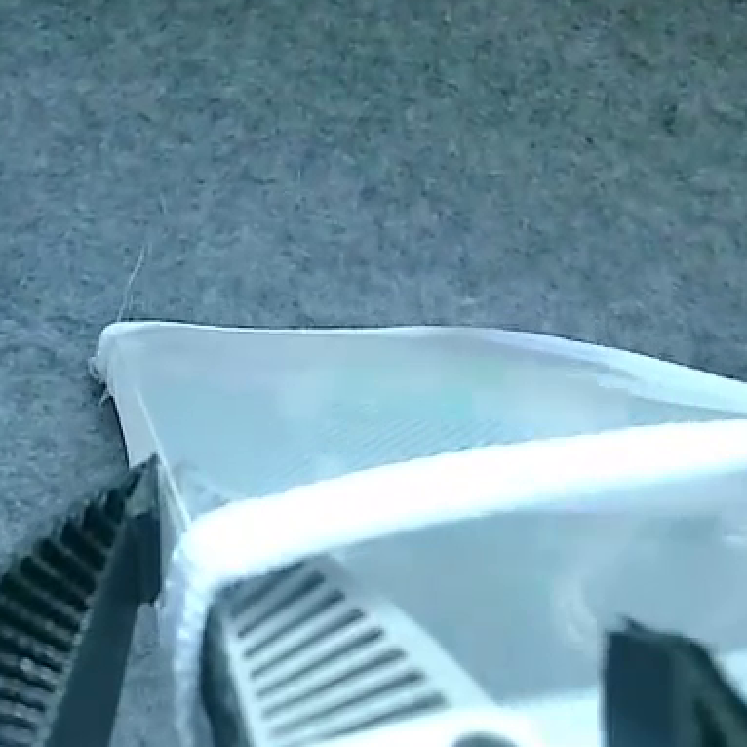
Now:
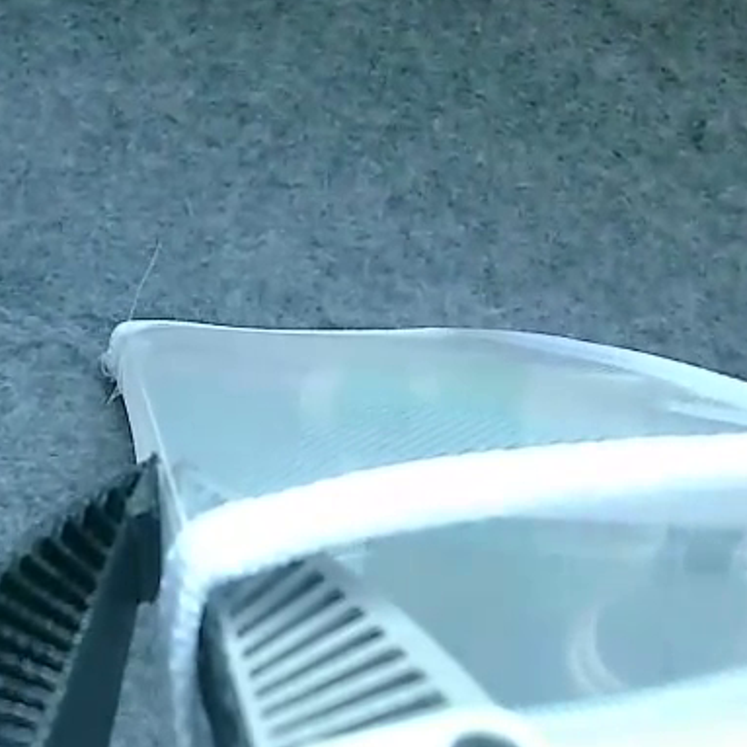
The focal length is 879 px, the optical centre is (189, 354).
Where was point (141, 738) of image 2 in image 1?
[128, 737]
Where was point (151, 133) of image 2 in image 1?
[123, 132]
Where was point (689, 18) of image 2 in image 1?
[658, 3]
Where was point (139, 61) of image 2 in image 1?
[110, 60]
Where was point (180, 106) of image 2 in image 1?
[152, 104]
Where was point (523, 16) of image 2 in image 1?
[492, 5]
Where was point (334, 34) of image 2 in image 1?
[305, 27]
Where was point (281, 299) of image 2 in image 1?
[257, 295]
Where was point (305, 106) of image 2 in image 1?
[277, 100]
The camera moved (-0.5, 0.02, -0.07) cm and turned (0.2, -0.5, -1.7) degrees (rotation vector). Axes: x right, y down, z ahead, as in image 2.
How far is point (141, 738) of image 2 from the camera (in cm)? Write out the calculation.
Same point in image 1: (128, 737)
Lens distortion: small
Corrected for the turn = (128, 737) rotated by (-0.2, 0.5, 1.7) degrees = (124, 739)
Shift in x = 124 − 141 = -17 px
Pixels from centre = 124 − 189 = -65 px
Depth = (focal length × move right − pixels from centre × move ahead) / shift = (879 × (-0.5) − (-65) × (-0.07)) / (-17) = (-439.5 − 4.55) / (-17) = -444.05 / (-17) = 26.1 cm
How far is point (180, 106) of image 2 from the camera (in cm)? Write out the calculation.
Same point in image 1: (152, 104)
Lens distortion: small
Corrected for the turn = (152, 104) rotated by (-0.2, 0.5, 1.7) degrees = (167, 107)
Shift in x = 167 − 180 = -13 px
Pixels from centre = 167 − 189 = -22 px
Depth = (focal length × move right − pixels from centre × move ahead) / shift = (879 × (-0.5) − (-22) × (-0.07)) / (-13) = (-439.5 − 1.54) / (-13) = -441.04 / (-13) = 33.9 cm
